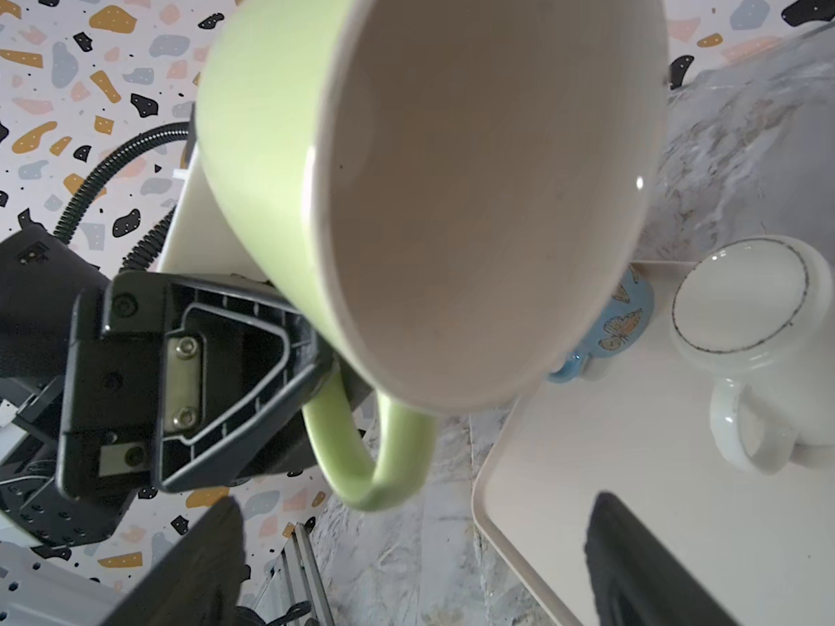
which one is shorter in length in real life, the handle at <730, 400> or the white mug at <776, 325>?
handle
In the wrist camera's frame, what's the left/right, up/down and forward/back translation from the handle at <730, 400> to the white mug at <776, 325>? [millimeters]
right by 14, up by 38 and back by 13
